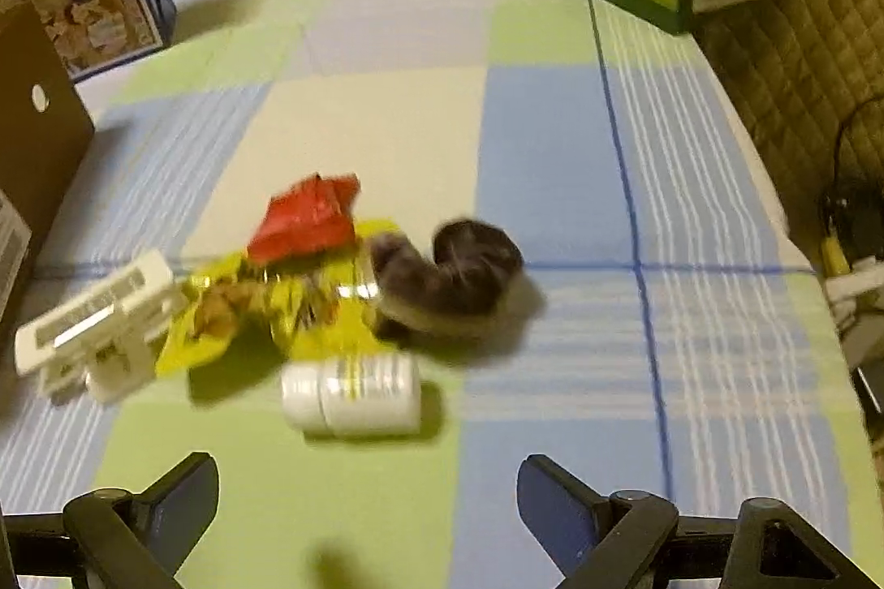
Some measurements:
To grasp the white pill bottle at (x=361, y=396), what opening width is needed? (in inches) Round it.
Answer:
1 in
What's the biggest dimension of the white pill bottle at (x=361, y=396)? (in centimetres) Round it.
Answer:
5 cm
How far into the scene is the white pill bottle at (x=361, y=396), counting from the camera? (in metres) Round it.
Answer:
0.21 m
